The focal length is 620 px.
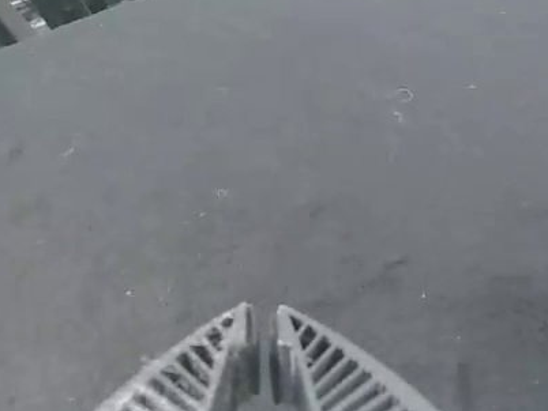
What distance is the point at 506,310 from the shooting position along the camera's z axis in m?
0.22

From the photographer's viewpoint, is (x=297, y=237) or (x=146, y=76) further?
(x=146, y=76)

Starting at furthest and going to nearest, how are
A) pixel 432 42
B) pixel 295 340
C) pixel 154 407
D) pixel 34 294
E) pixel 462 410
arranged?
pixel 432 42 → pixel 34 294 → pixel 462 410 → pixel 295 340 → pixel 154 407

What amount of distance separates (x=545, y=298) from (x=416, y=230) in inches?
2.20

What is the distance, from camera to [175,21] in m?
0.37

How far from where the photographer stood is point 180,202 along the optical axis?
0.945ft

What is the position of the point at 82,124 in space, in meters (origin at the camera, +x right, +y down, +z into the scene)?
(-0.100, -0.042, 0.336)

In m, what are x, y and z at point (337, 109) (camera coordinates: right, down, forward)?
(0.030, -0.046, 0.298)

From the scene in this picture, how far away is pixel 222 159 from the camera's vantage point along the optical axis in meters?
0.30

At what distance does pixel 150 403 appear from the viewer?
0.332 feet

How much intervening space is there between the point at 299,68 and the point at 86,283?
14.8cm

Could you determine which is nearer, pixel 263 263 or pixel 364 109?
pixel 263 263

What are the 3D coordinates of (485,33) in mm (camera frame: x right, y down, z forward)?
(103, -84, 303)

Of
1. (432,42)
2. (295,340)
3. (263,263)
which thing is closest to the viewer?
(295,340)

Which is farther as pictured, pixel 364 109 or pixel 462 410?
pixel 364 109

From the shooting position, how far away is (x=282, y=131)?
299 millimetres

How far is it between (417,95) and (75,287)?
0.18 meters

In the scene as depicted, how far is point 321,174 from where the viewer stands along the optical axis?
27.7 centimetres

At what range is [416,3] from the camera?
0.33 m

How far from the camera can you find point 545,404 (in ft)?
0.65

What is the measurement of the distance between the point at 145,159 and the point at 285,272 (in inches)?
4.01

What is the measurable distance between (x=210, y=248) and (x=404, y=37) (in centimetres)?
14.7

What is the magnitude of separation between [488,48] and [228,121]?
13.1cm
